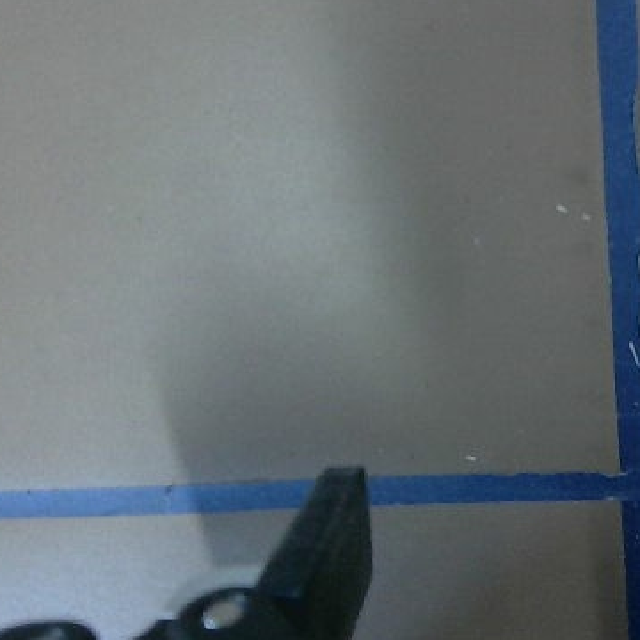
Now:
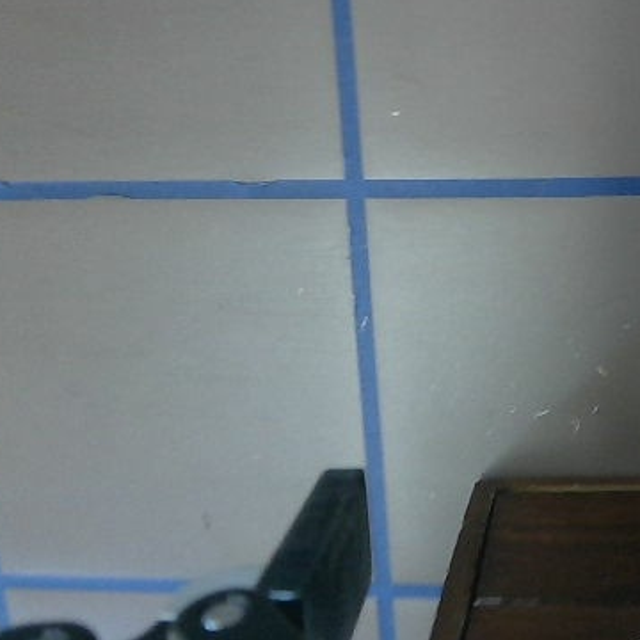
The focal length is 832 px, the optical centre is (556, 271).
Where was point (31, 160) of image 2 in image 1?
out of view
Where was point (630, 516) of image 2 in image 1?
out of view
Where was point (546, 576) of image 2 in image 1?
out of view
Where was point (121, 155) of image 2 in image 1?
out of view
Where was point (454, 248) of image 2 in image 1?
[60, 582]
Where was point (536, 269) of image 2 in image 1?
hidden
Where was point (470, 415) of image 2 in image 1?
out of view
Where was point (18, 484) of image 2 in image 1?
out of view
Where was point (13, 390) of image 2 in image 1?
out of view
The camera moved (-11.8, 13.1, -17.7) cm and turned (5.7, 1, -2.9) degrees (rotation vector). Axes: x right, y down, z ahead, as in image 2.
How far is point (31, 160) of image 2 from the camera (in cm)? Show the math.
Same point in image 1: out of view, so can't triangulate
Depth by eye ≈ 43.3 cm
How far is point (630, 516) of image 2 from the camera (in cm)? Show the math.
Same point in image 1: out of view, so can't triangulate
Depth by eye ≈ 41.2 cm
